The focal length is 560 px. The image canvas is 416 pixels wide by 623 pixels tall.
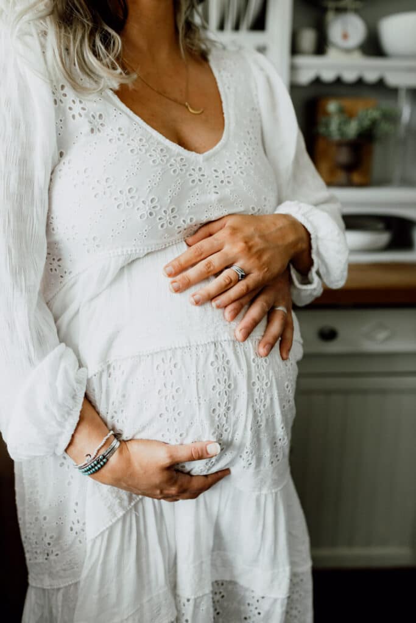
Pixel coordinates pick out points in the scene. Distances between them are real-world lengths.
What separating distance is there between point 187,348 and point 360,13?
5.07 feet

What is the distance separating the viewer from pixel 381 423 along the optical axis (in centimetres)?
153

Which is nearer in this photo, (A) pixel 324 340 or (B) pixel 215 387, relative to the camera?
(B) pixel 215 387

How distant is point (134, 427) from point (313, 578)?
1.19 meters

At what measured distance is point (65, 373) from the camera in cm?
73

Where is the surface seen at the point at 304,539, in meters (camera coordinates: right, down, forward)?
(0.17, 0.41, 1.00)

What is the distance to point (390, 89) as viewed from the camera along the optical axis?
6.19 feet

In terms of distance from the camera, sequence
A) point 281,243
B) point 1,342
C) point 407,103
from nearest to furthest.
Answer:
point 1,342 < point 281,243 < point 407,103

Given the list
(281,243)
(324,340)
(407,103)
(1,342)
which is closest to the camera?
(1,342)

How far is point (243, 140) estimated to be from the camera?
904 millimetres

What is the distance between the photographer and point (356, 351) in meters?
1.45

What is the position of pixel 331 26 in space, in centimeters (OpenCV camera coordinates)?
(37, -86, 168)

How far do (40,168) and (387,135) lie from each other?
1530 millimetres

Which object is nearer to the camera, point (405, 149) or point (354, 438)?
point (354, 438)

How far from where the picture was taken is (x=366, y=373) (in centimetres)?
149

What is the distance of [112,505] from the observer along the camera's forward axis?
0.80m

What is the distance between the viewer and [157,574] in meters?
0.84

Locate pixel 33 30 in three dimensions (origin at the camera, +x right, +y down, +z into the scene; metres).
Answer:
(-0.23, -0.37, 0.73)

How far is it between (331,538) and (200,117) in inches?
49.8

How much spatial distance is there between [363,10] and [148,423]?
1648 mm

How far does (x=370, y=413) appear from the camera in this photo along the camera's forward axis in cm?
152

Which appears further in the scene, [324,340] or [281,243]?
[324,340]

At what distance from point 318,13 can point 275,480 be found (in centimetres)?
155
